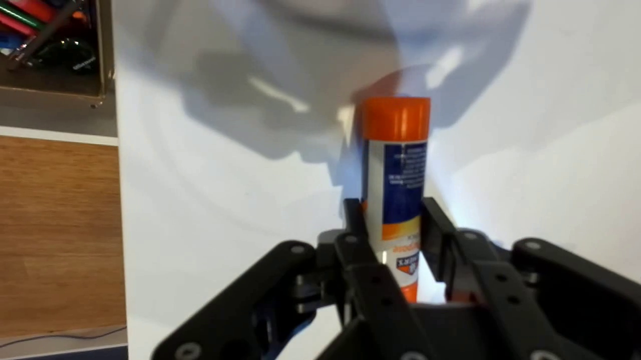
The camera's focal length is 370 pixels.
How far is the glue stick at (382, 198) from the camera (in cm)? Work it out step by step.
Physical size ≈ 2.5 cm
Edge pixels: (361, 197), (421, 200)
Size in the image = √((421 - 361)² + (200 - 197)²) = 60 px
Distance = focal length × physical size / size in the image = 370 × 2.5 / 60 = 15.4 cm
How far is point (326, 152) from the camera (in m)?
0.179
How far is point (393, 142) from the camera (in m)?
0.146
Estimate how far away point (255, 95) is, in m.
0.154
